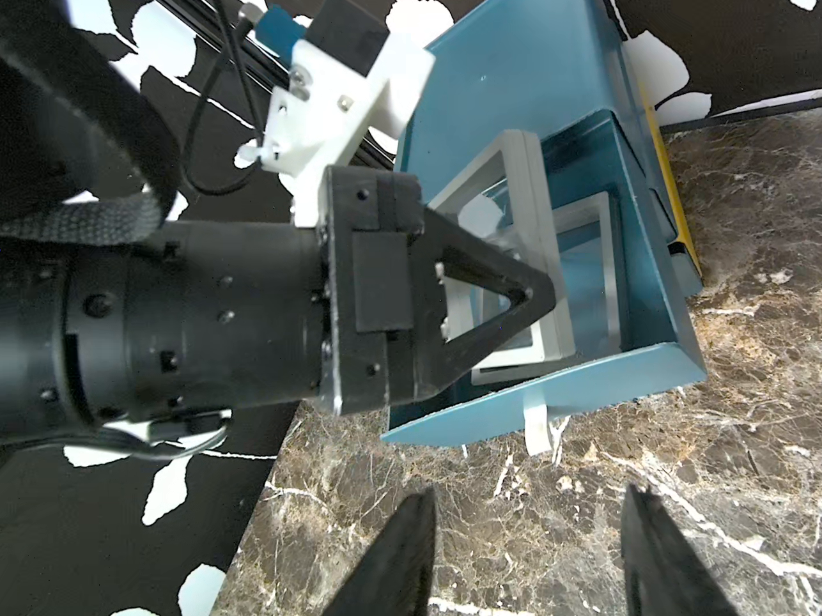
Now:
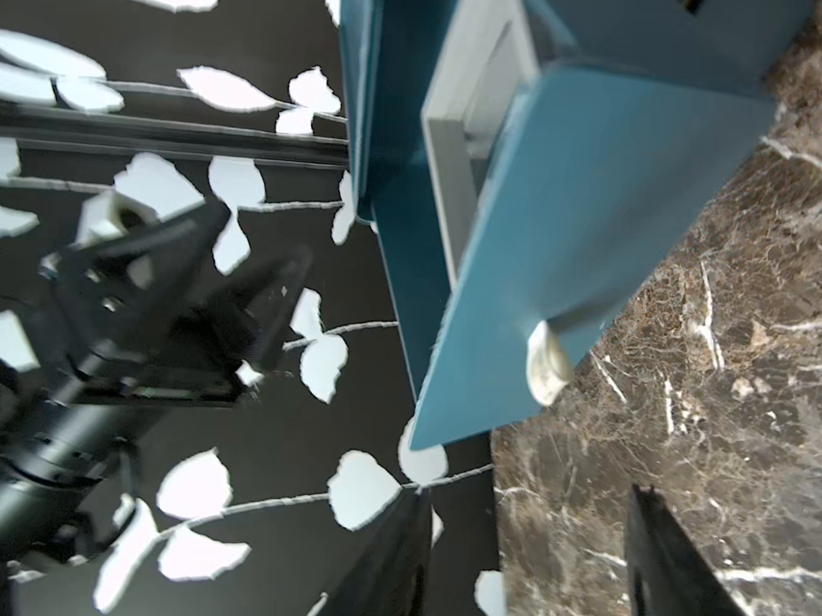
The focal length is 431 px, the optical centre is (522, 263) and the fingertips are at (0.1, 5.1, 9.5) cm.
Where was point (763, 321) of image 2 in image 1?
[598, 446]
